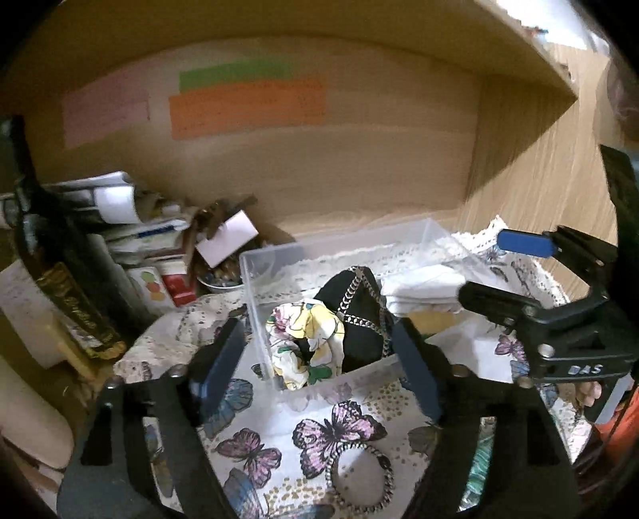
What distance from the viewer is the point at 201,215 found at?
10.90 inches

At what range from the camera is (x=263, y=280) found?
281 mm

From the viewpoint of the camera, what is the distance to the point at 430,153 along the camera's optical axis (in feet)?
1.224

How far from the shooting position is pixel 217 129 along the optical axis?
0.844ft

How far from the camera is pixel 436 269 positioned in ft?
0.807

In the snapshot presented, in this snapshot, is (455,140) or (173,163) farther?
(455,140)

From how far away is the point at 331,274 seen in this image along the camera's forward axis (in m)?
0.332

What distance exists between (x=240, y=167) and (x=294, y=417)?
0.296 metres

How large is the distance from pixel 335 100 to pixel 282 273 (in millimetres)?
239

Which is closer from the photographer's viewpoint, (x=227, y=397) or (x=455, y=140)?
(x=227, y=397)

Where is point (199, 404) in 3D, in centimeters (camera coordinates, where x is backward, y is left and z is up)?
(-6.7, 4.2, -5.1)

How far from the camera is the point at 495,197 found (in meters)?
0.372

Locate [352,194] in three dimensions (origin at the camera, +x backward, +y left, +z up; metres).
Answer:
(-0.375, -0.051, 0.101)

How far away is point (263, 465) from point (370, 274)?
204 millimetres

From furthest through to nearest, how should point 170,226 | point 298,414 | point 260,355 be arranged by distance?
point 170,226
point 298,414
point 260,355

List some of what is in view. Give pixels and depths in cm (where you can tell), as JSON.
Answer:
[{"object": "dark bottle", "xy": [60, 280]}, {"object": "chain bracelet", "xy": [359, 477]}, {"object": "green cloth", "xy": [481, 467]}, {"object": "clear plastic bin", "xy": [255, 276]}, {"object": "floral scrunchie", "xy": [305, 339], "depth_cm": 19.3}, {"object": "yellow-green sponge", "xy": [433, 321], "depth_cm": 22.6}]

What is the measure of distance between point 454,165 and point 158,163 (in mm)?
498

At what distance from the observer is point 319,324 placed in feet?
0.610
